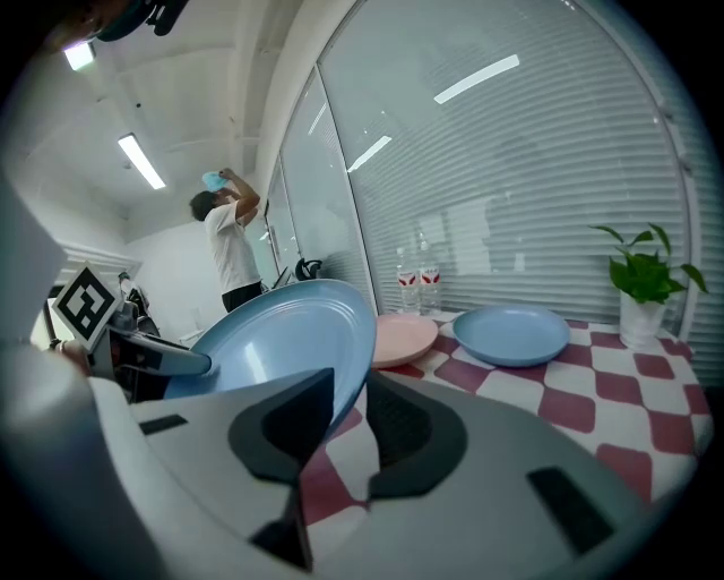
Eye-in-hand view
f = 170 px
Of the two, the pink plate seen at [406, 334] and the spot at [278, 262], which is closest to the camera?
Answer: the pink plate seen at [406, 334]
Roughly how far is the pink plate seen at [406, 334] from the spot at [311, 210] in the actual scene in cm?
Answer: 115.3cm
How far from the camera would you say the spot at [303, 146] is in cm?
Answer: 102.5cm
